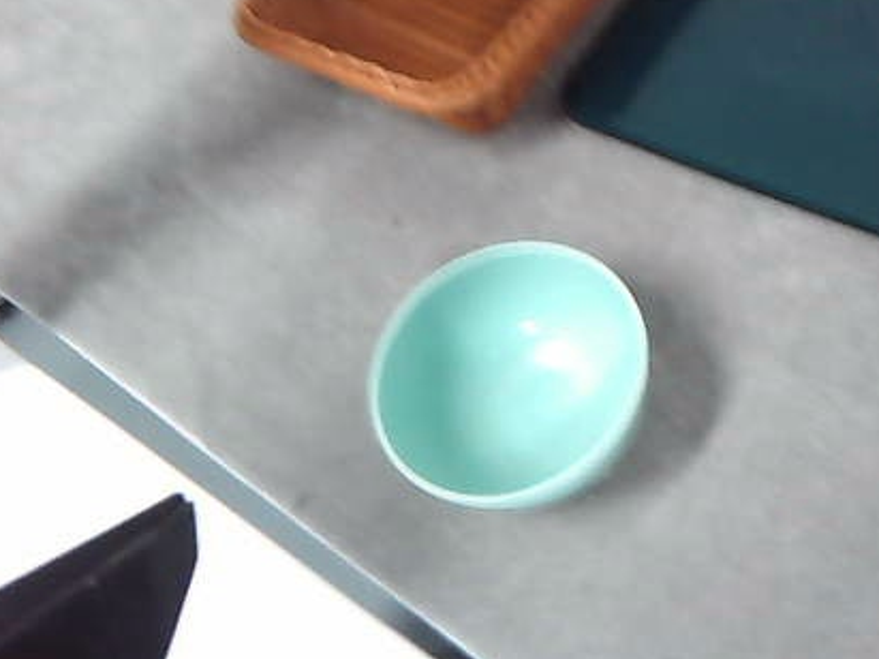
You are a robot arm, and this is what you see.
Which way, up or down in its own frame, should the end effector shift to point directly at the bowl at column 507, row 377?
Move the gripper down.

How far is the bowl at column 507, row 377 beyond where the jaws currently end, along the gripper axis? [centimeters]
Approximately 30.4 centimeters.

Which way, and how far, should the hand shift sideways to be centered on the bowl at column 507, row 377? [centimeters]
2.1 centimeters left or so.

